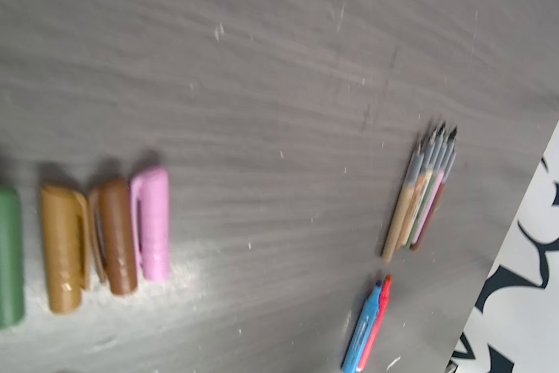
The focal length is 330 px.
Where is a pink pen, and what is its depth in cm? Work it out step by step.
Pixel: (152, 182)
Edge pixels: (149, 169), (150, 280)
Size in the image = √((150 − 149)² + (280 − 169)²) = 111 px
Actual size ≈ 5.7 cm
Depth = focal length × actual size / size in the image = 330 × 5.7 / 111 = 16.9 cm
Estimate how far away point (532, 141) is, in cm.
53.0
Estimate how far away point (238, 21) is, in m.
0.168
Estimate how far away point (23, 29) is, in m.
0.121
